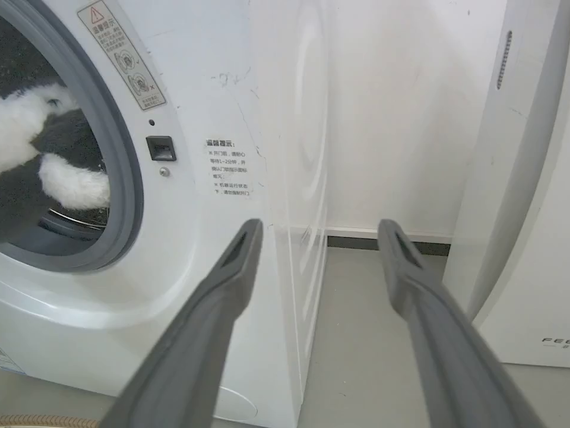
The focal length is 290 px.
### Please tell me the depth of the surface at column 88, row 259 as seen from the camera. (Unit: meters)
Its depth is about 0.369 m.

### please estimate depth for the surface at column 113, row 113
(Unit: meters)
It's about 0.263 m away.

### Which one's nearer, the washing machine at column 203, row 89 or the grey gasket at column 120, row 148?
The washing machine.

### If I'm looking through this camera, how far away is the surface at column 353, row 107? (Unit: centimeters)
69.0 cm, roughly.

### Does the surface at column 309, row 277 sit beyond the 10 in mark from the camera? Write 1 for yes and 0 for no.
1

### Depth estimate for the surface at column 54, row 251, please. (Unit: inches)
The camera is 15.9 in from the surface at column 54, row 251.

